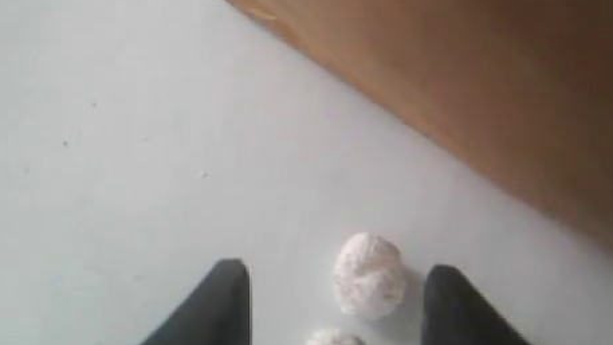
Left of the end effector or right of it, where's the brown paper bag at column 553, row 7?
Right, no doubt.

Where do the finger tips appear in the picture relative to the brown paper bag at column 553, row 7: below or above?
In the picture, the finger tips are below the brown paper bag at column 553, row 7.

